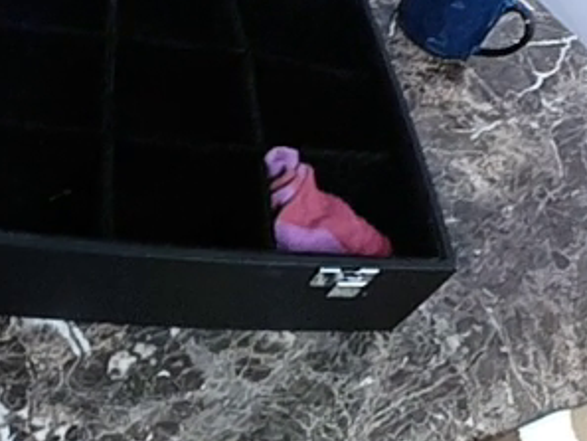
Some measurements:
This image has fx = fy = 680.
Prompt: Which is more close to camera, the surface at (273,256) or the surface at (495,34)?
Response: The surface at (273,256)

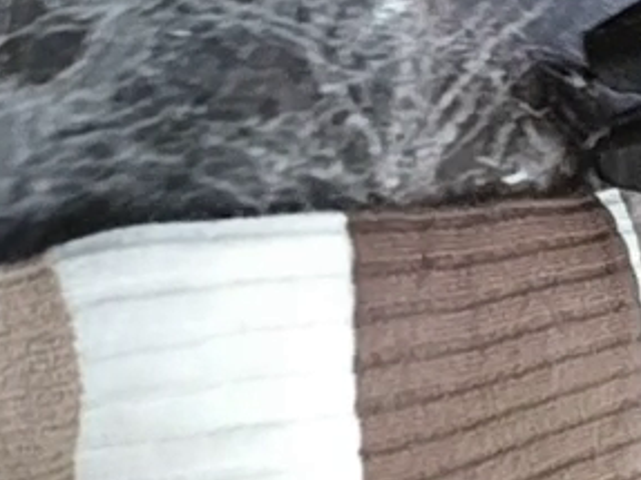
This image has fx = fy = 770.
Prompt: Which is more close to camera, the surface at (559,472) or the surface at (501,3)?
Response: The surface at (559,472)

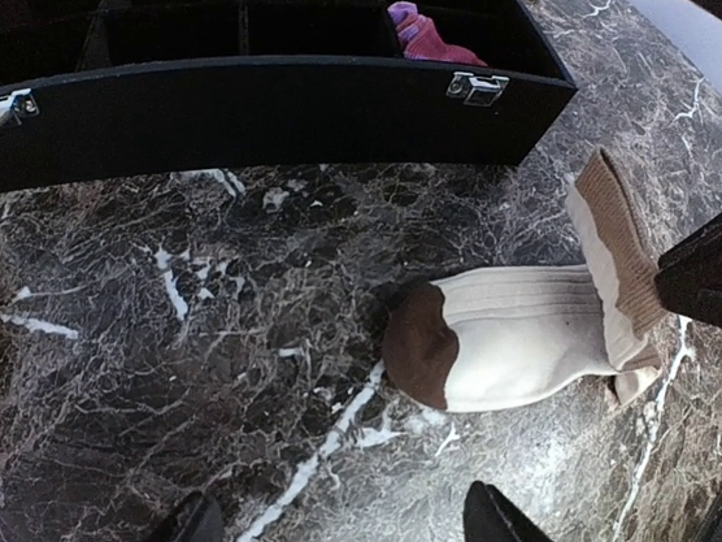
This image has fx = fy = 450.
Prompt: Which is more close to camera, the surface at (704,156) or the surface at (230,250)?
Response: The surface at (230,250)

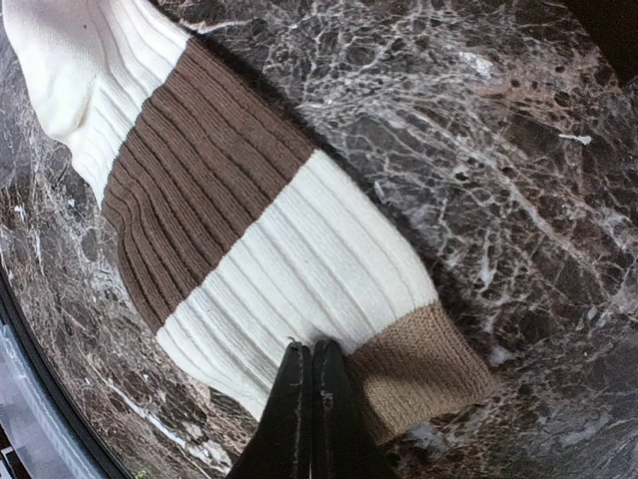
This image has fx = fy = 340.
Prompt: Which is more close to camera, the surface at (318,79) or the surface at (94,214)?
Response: The surface at (318,79)

